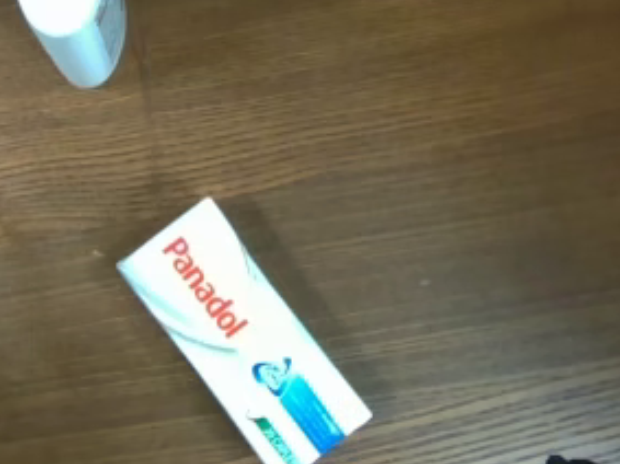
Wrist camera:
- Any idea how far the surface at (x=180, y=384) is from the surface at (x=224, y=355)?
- I get 1.5 in.
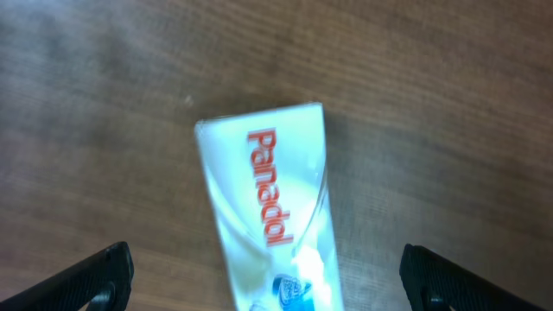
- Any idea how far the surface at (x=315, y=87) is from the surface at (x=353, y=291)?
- I get 4.5 in.
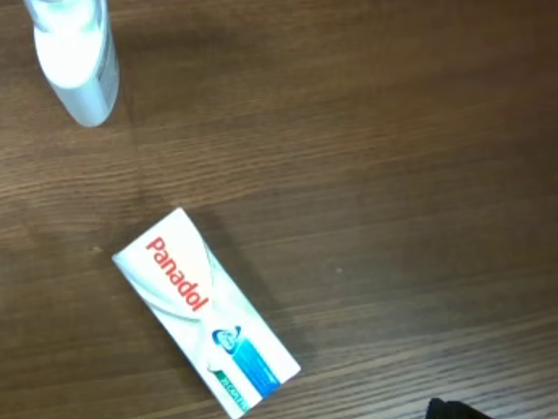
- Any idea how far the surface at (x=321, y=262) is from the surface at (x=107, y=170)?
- I get 5.8 in.
